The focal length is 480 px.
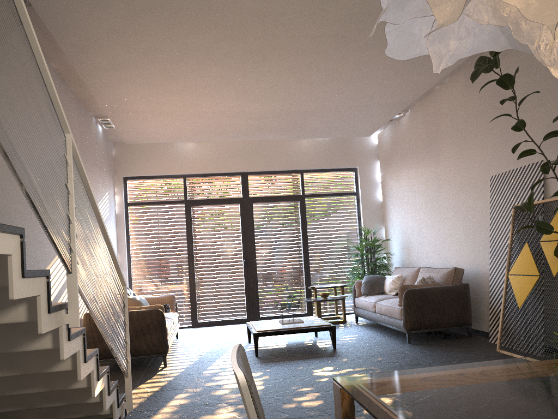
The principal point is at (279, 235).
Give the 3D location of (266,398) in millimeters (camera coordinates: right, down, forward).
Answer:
(-104, 1377, 4093)

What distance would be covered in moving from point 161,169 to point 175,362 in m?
4.32

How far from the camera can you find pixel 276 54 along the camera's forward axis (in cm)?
533

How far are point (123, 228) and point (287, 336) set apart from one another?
3770 mm

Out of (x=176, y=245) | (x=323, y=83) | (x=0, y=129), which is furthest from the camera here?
(x=176, y=245)

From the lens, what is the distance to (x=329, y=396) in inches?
159

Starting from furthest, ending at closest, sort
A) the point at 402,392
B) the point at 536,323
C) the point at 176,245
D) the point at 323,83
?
the point at 176,245, the point at 323,83, the point at 536,323, the point at 402,392

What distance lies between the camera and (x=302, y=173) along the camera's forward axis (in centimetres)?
956

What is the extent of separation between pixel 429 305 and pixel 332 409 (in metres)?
2.89

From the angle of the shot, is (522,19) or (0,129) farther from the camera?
(0,129)

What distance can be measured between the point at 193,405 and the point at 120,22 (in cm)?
346

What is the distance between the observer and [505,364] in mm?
1822

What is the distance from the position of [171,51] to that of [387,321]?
4.38 meters

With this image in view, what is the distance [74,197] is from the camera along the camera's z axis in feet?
8.40

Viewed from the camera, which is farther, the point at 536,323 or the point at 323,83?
the point at 323,83

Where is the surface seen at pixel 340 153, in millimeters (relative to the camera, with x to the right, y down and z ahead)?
(1218, -1648, 9588)

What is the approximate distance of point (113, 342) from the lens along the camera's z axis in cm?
334

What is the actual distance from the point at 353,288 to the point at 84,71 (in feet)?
17.3

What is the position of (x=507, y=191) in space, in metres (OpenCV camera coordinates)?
(2.65, -0.52, 5.61)

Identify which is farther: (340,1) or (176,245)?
(176,245)

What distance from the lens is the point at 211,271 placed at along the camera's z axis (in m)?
9.26

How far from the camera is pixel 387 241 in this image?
9.53 meters

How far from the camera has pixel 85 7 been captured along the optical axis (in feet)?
13.5
